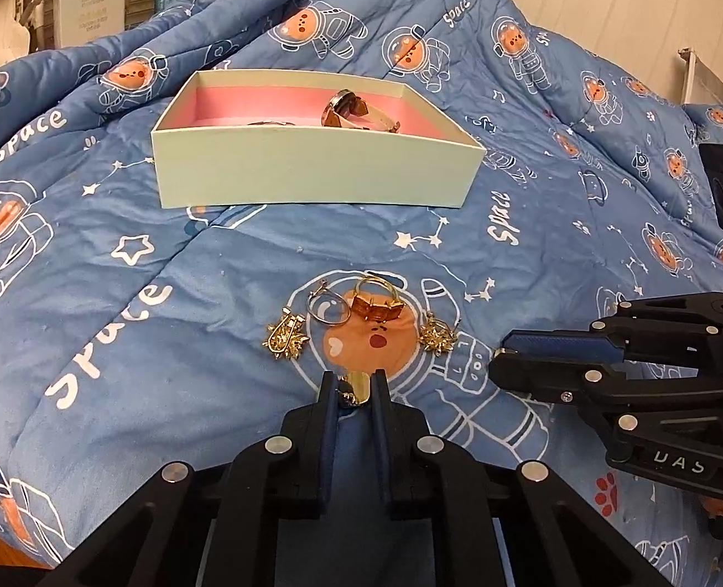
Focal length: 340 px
What's the distance to the starburst earring located at (284, 341) from the camera position in centimeters? Reply in plain English. 12.8 cm from the camera.
Verify: pixel (194, 51) has smaller depth from the camera than pixel (368, 431). (yes/no) No
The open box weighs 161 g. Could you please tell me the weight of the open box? 161 g.
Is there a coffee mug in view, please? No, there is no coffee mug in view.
I want the depth gap: how far behind the quilt located at (80, 275) is pixel (412, 67) in centimeters? Reply in plain English. Around 24.3 cm deeper.
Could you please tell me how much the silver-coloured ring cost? I'm sorry, but the photo can't show what the ring cost.
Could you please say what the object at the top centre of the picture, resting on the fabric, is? It is an open, shallow box with a pale outside and a pink inside.
